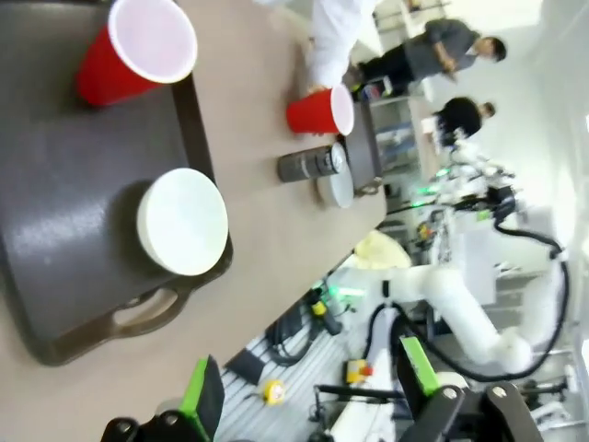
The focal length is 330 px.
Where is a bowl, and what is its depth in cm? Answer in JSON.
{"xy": [182, 225], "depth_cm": 34.7}
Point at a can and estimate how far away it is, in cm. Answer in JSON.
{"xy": [326, 160], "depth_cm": 51.8}
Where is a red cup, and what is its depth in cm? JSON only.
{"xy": [144, 51], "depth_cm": 26.1}
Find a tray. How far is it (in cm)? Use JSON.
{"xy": [78, 163], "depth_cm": 28.4}
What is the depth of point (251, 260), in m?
0.520
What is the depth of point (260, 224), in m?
0.546
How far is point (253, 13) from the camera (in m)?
0.561
